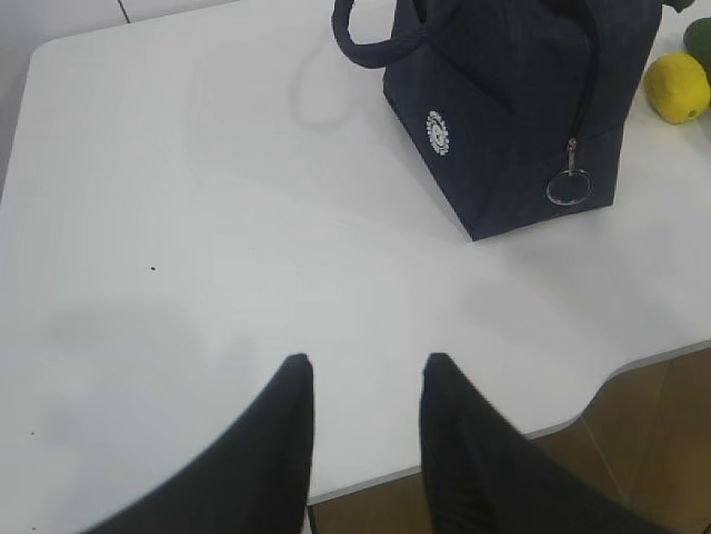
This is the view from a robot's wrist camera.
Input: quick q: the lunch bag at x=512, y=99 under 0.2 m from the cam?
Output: nope
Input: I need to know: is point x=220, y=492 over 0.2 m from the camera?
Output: nope
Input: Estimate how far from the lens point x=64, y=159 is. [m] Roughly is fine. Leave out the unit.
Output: 0.53
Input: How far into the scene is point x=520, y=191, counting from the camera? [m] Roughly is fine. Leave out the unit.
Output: 0.39
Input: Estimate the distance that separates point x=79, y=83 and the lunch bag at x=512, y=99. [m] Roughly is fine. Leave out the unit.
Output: 0.48
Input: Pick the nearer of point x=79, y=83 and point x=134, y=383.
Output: point x=134, y=383
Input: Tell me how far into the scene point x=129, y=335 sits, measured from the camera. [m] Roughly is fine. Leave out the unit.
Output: 0.40
